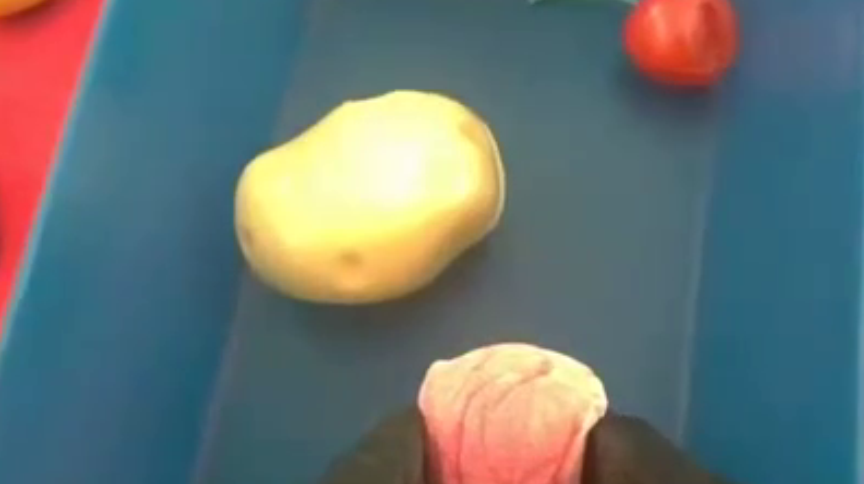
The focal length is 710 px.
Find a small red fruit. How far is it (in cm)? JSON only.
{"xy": [679, 29], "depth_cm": 16.2}
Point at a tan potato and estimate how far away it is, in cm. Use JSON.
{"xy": [367, 197], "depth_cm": 14.2}
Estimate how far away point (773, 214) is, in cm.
13.9
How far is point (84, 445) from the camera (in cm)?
12.7
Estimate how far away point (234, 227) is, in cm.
17.1
